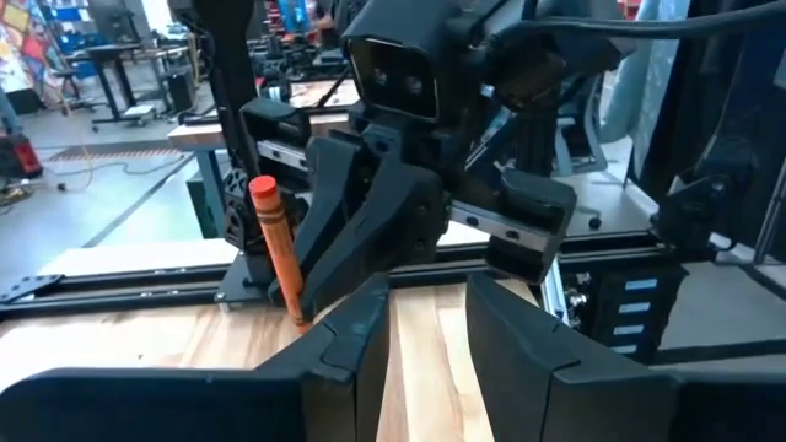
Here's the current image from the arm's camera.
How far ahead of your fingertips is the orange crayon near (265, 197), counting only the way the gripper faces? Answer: Around 2.4 centimetres forward.
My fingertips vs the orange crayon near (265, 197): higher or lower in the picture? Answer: The fingertips are lower in the picture.
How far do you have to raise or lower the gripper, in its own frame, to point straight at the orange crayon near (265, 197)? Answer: Move the gripper 2.1 centimetres up.
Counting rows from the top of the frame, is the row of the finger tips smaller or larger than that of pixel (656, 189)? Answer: The row number is larger for the finger tips.
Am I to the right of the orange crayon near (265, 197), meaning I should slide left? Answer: yep
